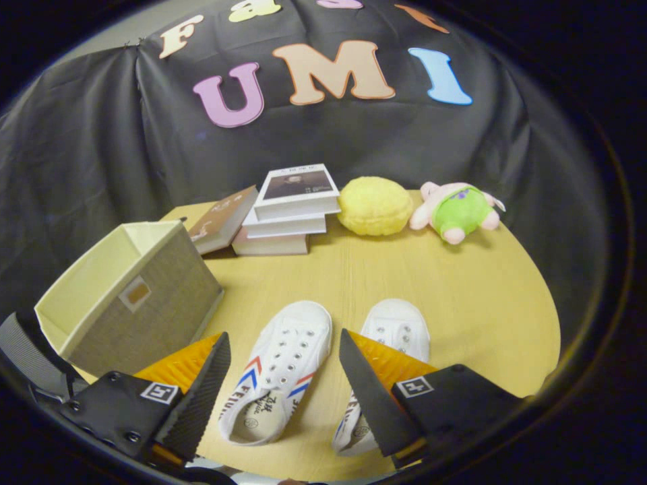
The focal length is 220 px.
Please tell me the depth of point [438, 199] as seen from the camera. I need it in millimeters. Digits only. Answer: 432
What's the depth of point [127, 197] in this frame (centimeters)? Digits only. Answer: 69.0
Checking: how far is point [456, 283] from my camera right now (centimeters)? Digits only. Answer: 32.6
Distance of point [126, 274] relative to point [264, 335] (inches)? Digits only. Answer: 7.4
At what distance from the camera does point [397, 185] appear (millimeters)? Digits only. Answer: 468
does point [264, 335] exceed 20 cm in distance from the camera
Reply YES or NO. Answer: YES
